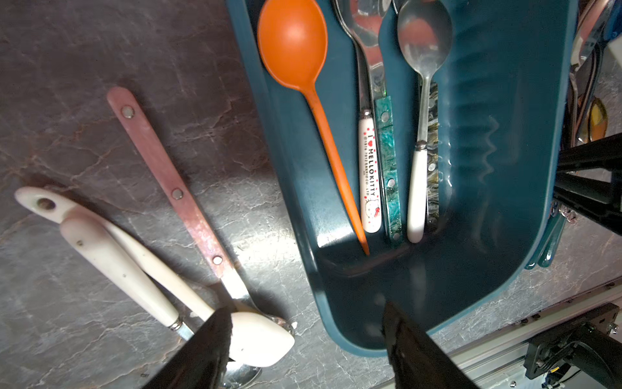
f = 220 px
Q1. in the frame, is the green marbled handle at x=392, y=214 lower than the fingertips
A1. nope

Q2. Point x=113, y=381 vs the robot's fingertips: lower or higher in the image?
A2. lower

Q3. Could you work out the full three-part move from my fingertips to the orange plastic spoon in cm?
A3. left 0.9 / up 10.6 / forward 7.9

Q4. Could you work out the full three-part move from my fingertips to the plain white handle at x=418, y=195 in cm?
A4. right 8.7 / up 0.8 / forward 9.2

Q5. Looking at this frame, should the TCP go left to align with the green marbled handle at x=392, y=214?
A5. nope

